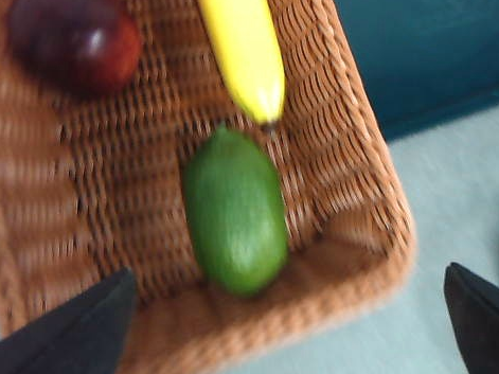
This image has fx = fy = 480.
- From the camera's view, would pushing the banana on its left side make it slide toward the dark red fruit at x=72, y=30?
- no
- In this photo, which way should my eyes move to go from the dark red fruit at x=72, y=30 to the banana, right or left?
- right
